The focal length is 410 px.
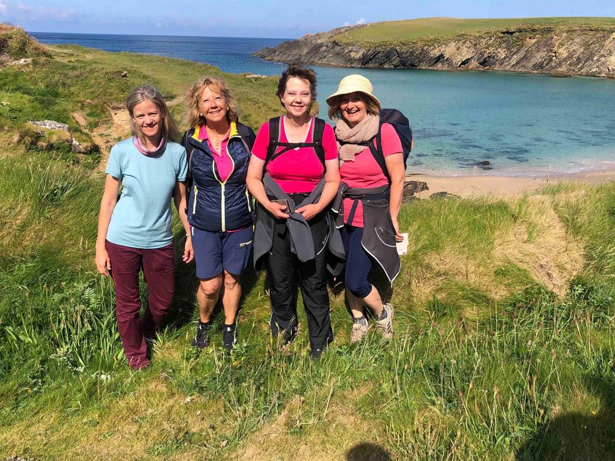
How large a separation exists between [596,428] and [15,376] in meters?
4.13

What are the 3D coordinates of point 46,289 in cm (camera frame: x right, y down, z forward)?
(-239, 54, 376)

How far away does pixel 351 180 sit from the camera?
3494 millimetres

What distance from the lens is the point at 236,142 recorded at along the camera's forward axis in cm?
340

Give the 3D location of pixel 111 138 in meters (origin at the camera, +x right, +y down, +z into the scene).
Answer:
(-7.35, -3.46, 15.41)

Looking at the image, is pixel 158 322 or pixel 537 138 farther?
pixel 537 138

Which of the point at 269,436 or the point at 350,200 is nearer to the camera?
the point at 269,436

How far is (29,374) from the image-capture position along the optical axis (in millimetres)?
3126

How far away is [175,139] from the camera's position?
11.2 feet

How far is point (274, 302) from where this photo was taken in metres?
3.76

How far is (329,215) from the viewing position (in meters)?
3.51

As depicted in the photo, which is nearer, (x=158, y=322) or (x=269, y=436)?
(x=269, y=436)

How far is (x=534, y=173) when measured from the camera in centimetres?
1821

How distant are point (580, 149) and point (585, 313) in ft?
74.4

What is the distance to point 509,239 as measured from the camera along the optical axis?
208 inches

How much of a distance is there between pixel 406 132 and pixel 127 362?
10.0 ft

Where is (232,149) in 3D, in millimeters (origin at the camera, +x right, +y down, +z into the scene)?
(-615, -663, 3369)

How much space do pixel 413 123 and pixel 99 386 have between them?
1126 inches

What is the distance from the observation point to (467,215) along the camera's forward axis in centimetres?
577

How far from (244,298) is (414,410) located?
2198mm

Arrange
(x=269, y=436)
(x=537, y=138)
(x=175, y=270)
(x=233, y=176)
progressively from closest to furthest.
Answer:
(x=269, y=436)
(x=233, y=176)
(x=175, y=270)
(x=537, y=138)

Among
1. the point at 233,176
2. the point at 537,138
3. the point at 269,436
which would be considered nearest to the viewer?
the point at 269,436

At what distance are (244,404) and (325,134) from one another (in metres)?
2.11
